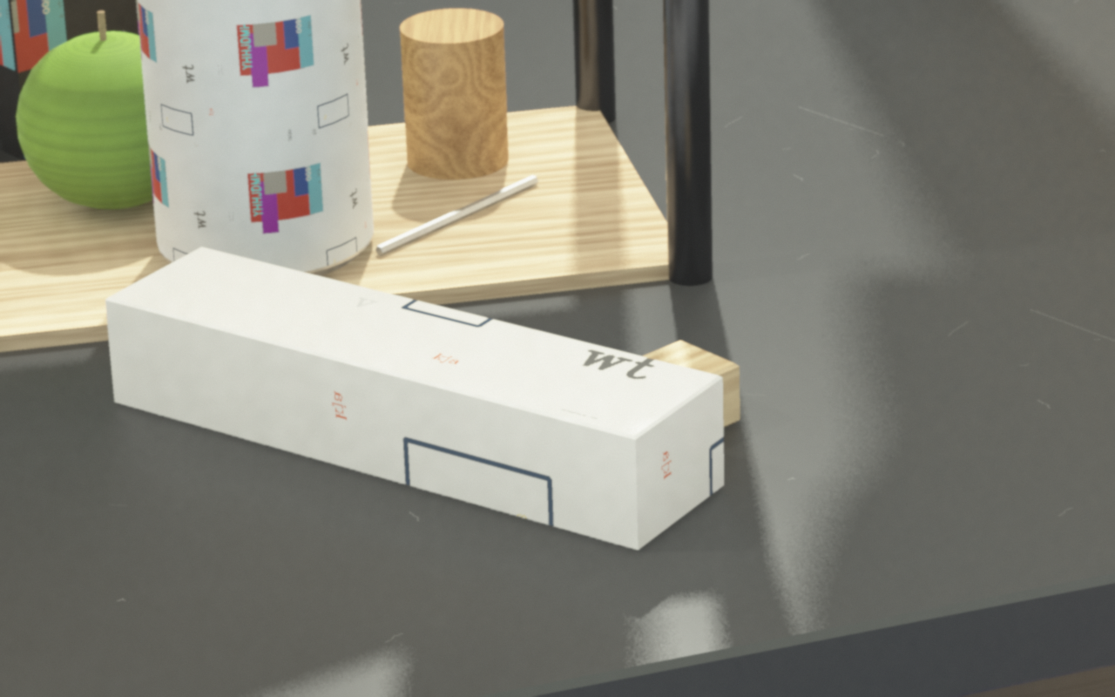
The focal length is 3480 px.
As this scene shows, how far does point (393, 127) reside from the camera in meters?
1.296

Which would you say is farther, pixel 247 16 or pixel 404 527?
pixel 247 16

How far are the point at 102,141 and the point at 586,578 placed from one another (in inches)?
11.82

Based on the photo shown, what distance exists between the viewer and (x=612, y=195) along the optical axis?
4.029ft

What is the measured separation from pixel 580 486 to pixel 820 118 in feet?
1.129

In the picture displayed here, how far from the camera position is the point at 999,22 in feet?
4.585

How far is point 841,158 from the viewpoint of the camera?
1269mm

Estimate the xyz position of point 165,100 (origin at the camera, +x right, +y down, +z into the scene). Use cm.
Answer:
(-12.9, -8.2, 114.6)

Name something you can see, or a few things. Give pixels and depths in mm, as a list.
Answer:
- box (421,395): 1022 mm

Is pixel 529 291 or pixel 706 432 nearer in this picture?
pixel 706 432

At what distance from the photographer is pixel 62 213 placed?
1.229 meters

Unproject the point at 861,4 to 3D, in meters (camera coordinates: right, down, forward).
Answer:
(0.124, -0.140, 1.422)

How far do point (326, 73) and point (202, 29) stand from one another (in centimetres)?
4.4

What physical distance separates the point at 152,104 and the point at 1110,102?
14.86 inches

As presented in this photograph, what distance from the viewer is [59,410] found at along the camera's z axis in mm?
1095

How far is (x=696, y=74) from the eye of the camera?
1.137 meters

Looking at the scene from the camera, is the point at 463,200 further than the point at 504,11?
No

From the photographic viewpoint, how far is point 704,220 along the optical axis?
116.0 centimetres
